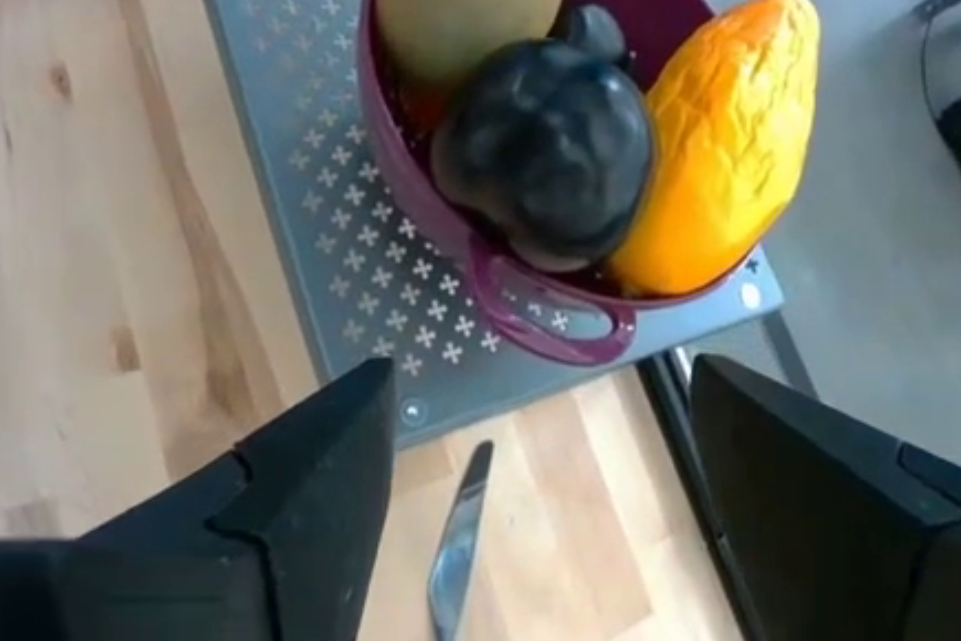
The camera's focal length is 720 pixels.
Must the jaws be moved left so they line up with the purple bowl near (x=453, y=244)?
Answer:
Yes
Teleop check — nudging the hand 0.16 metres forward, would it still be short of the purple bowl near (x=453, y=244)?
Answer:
No
